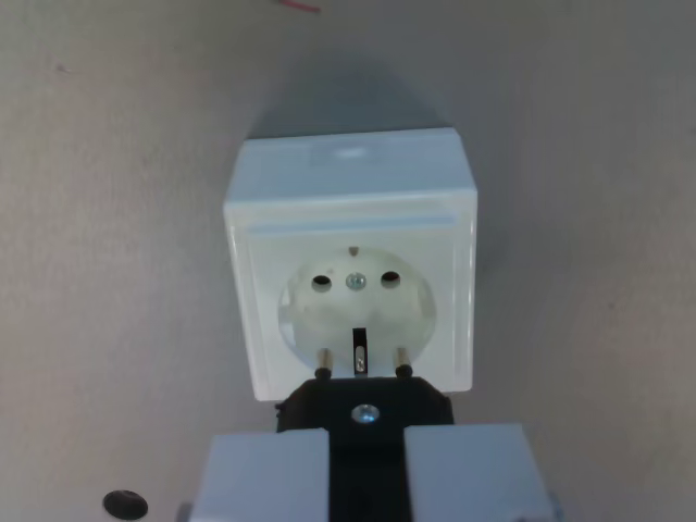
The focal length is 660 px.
[INFO] camera range to point <647, 317>: 22.1 centimeters
[INFO] point <435, 297> vs point <120, 443> nearer camera: point <435, 297>
[INFO] distance from camera to point <374, 21>: 17.0 centimeters
